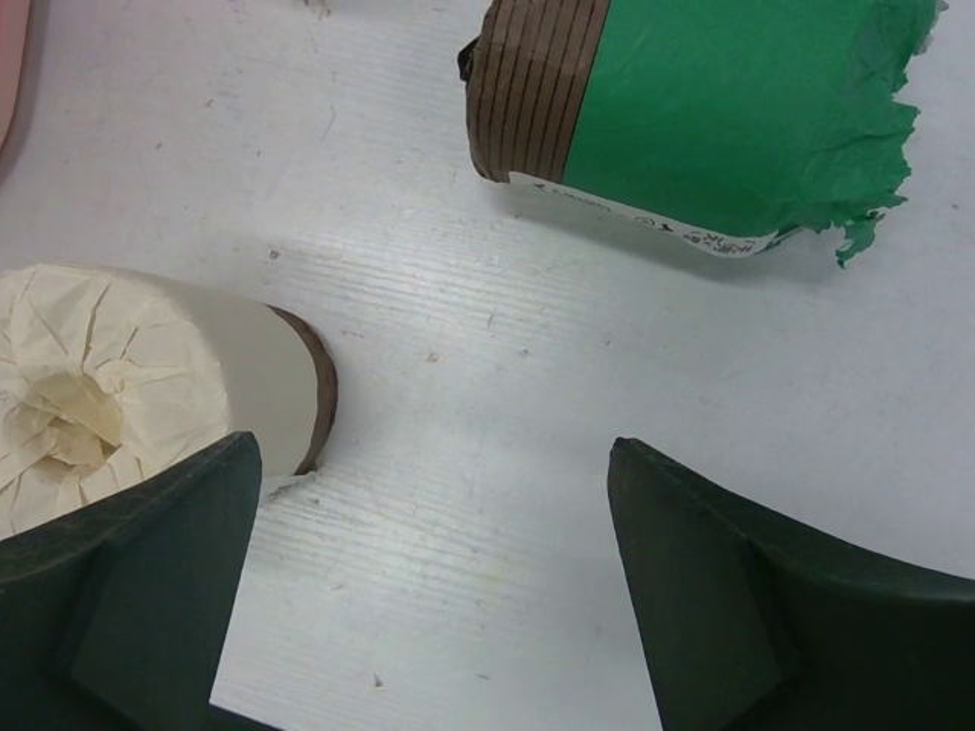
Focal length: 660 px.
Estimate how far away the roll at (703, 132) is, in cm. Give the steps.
Real size ≈ 14.9 cm
Opposite edges: (469, 132), (911, 132)
Apparent size = 911 − 469 = 442 px
Depth = focal length × real size / apparent size = 660 × 14.9 / 442 = 22.2 cm
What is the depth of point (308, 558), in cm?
31.9
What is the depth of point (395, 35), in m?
0.32
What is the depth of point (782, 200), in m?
0.22
